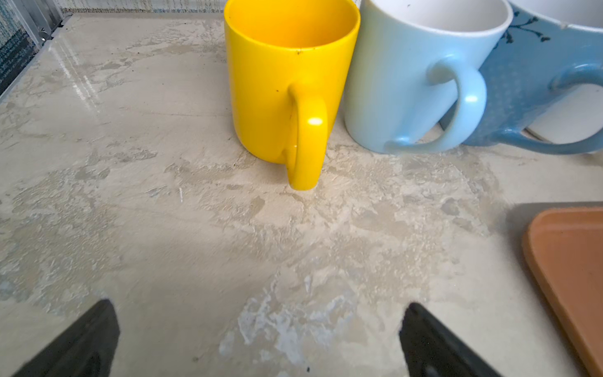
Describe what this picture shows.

A yellow mug, a light blue mug and a darker blue mug stand in a row on a worn, pale surface, with part of a brownish-orange object at the right and dark gripper tips at the bottom.

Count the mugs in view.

Three

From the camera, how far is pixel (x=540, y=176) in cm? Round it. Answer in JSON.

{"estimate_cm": 24}

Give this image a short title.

Colourful mugs on a worn surface

